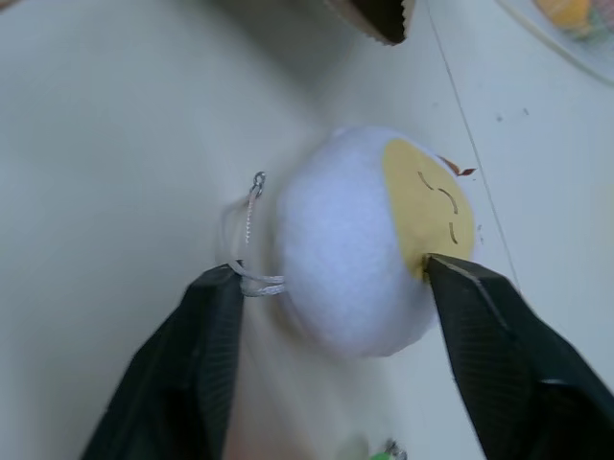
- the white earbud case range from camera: Not in this picture
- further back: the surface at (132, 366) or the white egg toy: The white egg toy
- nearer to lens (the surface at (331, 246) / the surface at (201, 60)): The surface at (331, 246)
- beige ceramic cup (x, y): No beige ceramic cup in this image
